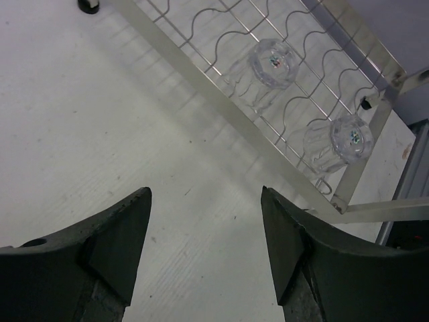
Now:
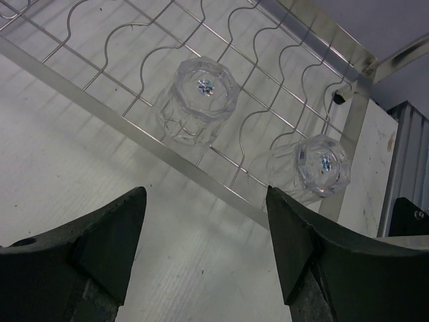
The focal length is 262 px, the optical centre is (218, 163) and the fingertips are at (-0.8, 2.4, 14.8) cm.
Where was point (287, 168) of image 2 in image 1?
[323, 135]
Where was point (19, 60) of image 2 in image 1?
[131, 17]
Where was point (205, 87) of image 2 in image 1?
[275, 61]
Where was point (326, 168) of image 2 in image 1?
[354, 141]
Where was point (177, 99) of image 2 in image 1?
[253, 65]
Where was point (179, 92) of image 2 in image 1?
[258, 60]
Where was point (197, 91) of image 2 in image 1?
[269, 63]
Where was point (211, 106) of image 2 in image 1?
[277, 75]
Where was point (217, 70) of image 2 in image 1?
[285, 50]
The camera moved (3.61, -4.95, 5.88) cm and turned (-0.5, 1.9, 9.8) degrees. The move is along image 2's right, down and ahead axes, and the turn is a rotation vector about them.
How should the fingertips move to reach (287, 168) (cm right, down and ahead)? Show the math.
Same point in image 1: (323, 135)
Lens distortion: small
Without the rotation = (323, 135) rotated by (0.5, -1.9, -9.8) degrees = (307, 117)
Disparity in y = 117 - 168 = -51 px
Pixels from centre = 117 - 163 = -46 px
Depth = (focal length * move down - pixels from centre * move ahead) / disparity = (262 * (-4.95) - (-46) * 5.88) / (-51) = (-1296.9 - (-270.48)) / (-51) = -1026.42 / (-51) = 20.1 cm
Right of the camera = (x - centre x) * depth / focal length = (287 - 218) * 20.1 / 262 = 5.3 cm
Down from the camera = (y - centre y) * depth / focal length = (168 - 163) * 20.1 / 262 = 0.4 cm
Offset = (right, down, depth) - fingertips = (5.3, 0.4, 20.1) - (-0.8, 2.4, 14.8) = (6.1, -2.0, 5.3) cm
Between the fingers? no
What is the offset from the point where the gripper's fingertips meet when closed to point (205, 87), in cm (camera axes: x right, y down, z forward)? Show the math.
Same point in image 1: (275, 61)
Lens distortion: small
Without the rotation = (275, 61) rotated by (0.5, -1.9, -9.8) degrees = (248, 51)
Disparity in x = 248 - 205 = 43 px
Pixels from centre = 248 - 218 = 30 px
Depth = (focal length * move right - pixels from centre * move ahead) / disparity = (262 * 3.61 - 30 * 5.88) / 43 = (945.82 - 176.4) / 43 = 769.42 / 43 = 17.9 cm
Right of the camera = (x - centre x) * depth / focal length = (205 - 218) * 17.9 / 262 = -0.9 cm
Down from the camera = (y - centre y) * depth / focal length = (87 - 163) * 17.9 / 262 = -5.2 cm
Offset = (right, down, depth) - fingertips = (-0.9, -5.2, 17.9) - (-0.8, 2.4, 14.8) = (-0.1, -7.6, 3.1) cm
Between the fingers? no
